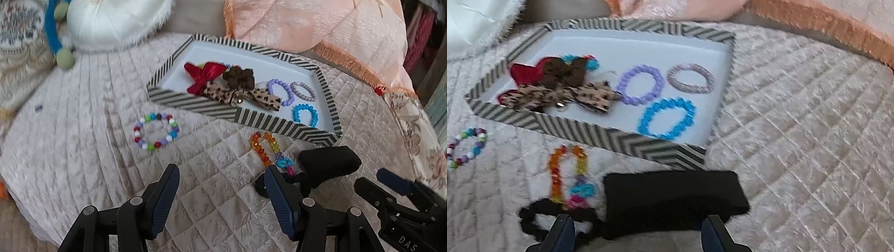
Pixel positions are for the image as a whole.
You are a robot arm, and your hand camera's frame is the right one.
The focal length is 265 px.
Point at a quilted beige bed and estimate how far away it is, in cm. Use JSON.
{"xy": [824, 175], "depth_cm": 21.5}
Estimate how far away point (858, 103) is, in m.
0.270
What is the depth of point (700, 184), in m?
0.190
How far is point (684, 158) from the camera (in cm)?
22.6
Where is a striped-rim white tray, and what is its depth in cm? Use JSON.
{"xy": [589, 134], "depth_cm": 25.5}
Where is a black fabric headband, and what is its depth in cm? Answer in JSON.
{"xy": [673, 198], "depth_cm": 18.4}
